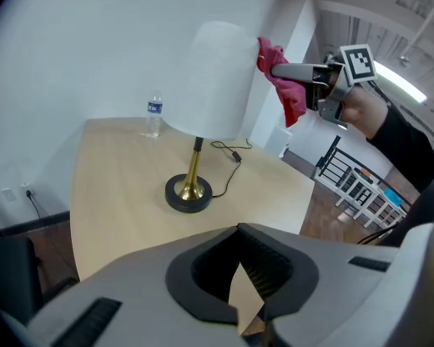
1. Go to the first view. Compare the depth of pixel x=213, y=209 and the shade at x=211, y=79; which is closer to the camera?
the shade at x=211, y=79
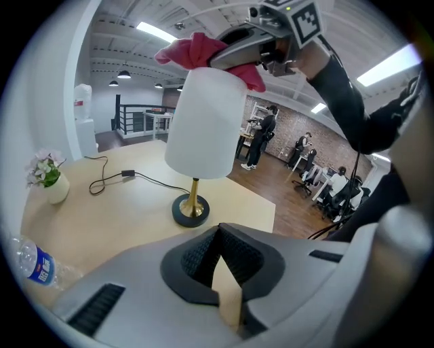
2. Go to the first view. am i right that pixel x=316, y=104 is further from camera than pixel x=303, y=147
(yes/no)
no
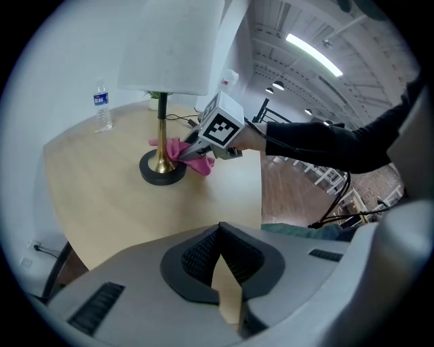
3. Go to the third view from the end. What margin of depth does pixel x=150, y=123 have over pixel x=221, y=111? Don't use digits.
thirty-five centimetres
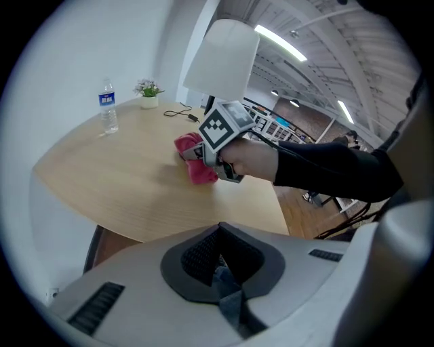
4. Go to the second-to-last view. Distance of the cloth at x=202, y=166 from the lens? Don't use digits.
twenty-nine centimetres
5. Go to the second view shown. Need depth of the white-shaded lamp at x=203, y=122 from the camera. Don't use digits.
fourteen centimetres
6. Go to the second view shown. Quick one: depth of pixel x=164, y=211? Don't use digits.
thirty-two centimetres
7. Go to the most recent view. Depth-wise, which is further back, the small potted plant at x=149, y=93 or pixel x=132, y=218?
the small potted plant at x=149, y=93
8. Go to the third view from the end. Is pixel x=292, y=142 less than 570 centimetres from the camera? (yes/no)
yes
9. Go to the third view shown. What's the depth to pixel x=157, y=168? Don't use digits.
twenty-four centimetres
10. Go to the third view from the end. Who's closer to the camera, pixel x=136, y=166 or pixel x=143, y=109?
pixel x=136, y=166
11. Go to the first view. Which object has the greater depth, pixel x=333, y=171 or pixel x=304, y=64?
pixel x=333, y=171
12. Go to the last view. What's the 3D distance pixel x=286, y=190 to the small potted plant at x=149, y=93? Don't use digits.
two hundred forty-four centimetres
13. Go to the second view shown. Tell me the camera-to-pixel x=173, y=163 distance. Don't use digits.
seventeen centimetres
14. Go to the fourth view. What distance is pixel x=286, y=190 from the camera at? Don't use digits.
one hundred eighty-four centimetres
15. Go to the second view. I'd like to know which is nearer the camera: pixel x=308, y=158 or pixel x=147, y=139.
pixel x=308, y=158
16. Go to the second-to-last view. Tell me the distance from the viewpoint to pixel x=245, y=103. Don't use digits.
four hundred eighty-six centimetres
